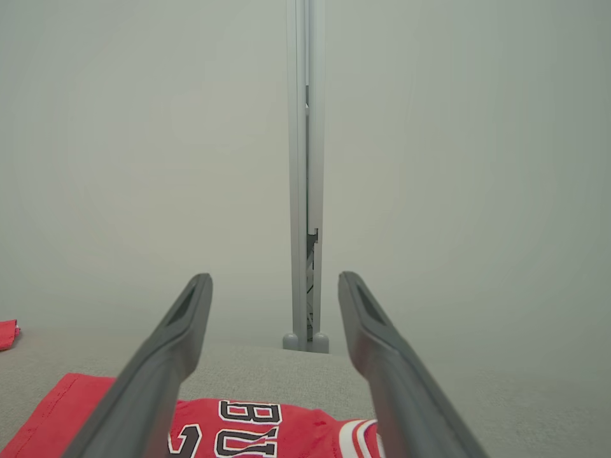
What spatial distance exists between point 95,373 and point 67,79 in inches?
26.55

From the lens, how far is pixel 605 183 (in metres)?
0.62

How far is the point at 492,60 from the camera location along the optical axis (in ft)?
2.00

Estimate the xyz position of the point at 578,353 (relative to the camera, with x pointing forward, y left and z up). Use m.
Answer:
(0.679, -0.570, -0.260)

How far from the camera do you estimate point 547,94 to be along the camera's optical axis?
1.992 ft

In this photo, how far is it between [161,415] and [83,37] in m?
0.89

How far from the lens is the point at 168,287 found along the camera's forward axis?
0.75 meters

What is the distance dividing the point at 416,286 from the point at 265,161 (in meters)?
0.42

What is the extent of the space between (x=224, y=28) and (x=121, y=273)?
24.08 inches

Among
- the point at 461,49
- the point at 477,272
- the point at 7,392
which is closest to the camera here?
the point at 7,392

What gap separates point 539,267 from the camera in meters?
0.66

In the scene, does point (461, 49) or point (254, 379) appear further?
point (461, 49)

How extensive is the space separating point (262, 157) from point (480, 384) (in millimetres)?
542

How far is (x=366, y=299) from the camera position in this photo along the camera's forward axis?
9.2 cm

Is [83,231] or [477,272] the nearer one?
[477,272]

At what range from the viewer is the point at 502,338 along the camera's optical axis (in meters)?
0.69

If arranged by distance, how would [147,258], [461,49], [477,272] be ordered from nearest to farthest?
[461,49]
[477,272]
[147,258]

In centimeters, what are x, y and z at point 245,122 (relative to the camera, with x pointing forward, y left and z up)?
(66.6, 12.6, 22.3)

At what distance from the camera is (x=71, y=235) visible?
0.75 m

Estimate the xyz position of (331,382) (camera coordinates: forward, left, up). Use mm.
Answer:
(381, -32, -191)

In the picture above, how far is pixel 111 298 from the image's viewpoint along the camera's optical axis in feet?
2.53

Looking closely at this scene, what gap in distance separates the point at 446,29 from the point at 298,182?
0.38m

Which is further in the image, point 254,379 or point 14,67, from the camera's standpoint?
point 14,67
